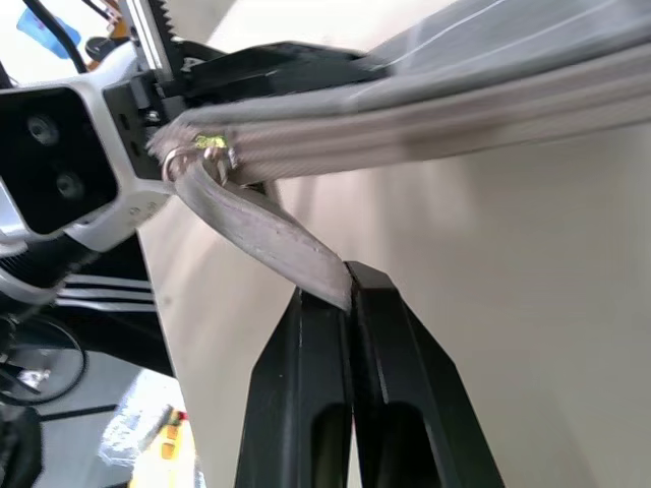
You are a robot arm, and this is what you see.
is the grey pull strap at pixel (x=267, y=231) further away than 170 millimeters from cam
no

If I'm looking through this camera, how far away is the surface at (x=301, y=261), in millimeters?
73

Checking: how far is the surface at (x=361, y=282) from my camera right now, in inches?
3.0

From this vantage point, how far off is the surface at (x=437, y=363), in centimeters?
6.5

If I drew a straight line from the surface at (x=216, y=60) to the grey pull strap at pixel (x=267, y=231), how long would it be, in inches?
3.4

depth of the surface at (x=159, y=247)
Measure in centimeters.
36.4

